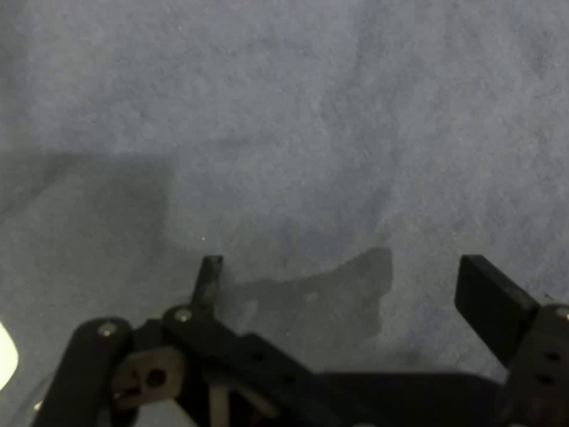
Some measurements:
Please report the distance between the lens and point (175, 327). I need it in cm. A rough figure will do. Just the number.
11
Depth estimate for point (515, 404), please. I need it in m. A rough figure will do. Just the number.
0.08
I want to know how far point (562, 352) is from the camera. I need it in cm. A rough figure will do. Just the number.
10
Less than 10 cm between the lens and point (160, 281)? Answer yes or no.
no
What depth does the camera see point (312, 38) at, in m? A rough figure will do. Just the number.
0.18
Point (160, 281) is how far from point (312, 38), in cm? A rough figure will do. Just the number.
12
